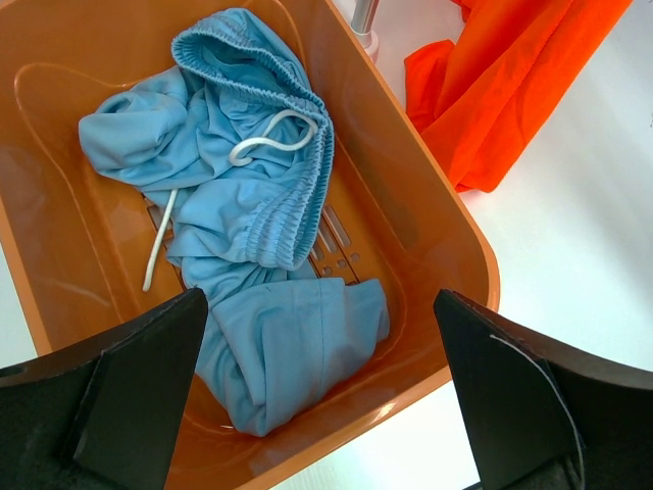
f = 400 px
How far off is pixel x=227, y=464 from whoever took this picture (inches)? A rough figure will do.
10 in.
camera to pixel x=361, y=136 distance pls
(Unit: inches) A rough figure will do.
14 in.
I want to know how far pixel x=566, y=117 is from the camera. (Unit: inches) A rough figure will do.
20 in.
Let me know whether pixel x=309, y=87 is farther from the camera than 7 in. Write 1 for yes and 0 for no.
1
